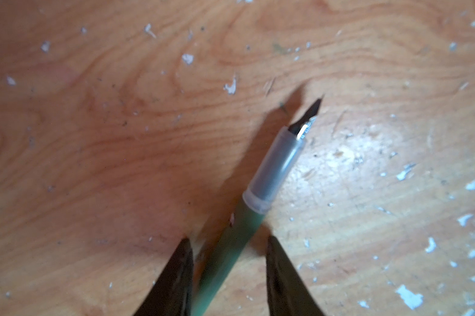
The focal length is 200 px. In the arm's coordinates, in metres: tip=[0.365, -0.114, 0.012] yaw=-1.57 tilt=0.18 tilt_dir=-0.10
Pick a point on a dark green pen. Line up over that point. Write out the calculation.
Dark green pen: at (231, 249)
Where the gripper would land: (224, 249)
Error right in the picture ≈ 0.003 m
Error up in the picture ≈ 0.005 m
Picture right, in the arm's axes = (cos(yaw), sin(yaw)) = (cos(-1.57), sin(-1.57)) = (0.001, -1.000)
Picture up, in the arm's axes = (-sin(yaw), cos(yaw)) = (1.000, 0.001)
Move = error right × picture right + error up × picture up = 0.003 × (0.001, -1.000) + 0.005 × (1.000, 0.001) = (0.005, -0.003) m
Target = tip + move = (0.365, -0.114) + (0.005, -0.003) = (0.370, -0.117) m
Distance to move = √(0.005² + (-0.003)²) = 0.006 m
Lined up to begin with (within 0.02 m)? 0.006 < 0.02, so yes
